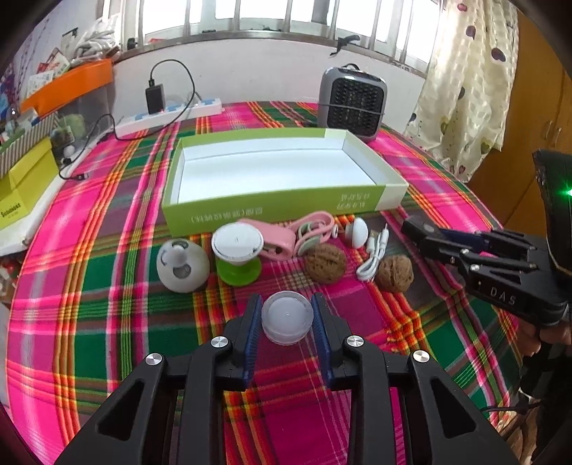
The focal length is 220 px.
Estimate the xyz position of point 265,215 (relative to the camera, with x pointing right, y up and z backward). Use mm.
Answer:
(-17, 23, -184)

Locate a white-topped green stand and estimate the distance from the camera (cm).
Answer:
(238, 255), 13.1 cm

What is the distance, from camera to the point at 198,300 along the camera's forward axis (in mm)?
141

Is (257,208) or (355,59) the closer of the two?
(257,208)

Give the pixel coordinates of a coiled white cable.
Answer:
(371, 255)

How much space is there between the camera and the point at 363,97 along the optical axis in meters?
0.288

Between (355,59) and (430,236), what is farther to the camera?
(355,59)

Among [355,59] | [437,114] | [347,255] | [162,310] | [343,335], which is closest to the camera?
[343,335]

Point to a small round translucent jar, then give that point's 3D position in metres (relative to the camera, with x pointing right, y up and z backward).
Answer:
[287, 317], at (0.001, -0.038, -0.108)

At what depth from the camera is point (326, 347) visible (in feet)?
0.246

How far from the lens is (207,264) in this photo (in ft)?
0.499

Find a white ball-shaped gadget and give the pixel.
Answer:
[182, 264]

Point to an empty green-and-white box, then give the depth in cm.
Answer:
(286, 205), 18.2 cm

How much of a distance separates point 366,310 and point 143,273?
0.174m

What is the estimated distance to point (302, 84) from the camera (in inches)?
20.76

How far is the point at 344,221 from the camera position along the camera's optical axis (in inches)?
8.20

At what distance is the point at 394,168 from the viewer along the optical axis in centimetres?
30.6

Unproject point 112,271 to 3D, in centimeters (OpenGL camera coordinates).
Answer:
(-14.8, -2.4, -14.5)

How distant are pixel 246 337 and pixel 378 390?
5.2 centimetres

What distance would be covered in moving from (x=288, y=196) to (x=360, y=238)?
0.068 m

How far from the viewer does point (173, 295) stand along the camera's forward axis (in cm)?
14.1

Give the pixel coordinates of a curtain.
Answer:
[464, 82]

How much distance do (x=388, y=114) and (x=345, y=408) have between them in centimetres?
85.0
